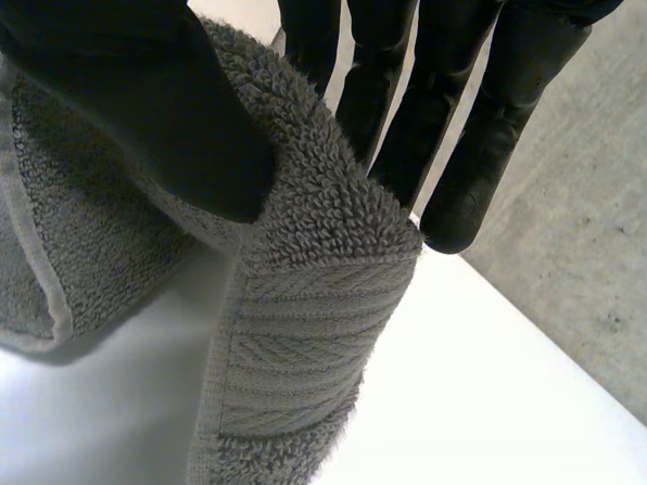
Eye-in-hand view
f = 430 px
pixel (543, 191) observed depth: 0.61 m
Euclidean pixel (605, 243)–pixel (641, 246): 0.04 m
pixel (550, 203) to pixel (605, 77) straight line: 0.18 m
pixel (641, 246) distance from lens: 0.55 m
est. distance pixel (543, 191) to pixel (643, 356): 0.25 m
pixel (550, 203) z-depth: 0.61 m
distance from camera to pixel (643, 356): 0.55 m
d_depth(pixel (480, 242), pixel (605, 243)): 0.09 m
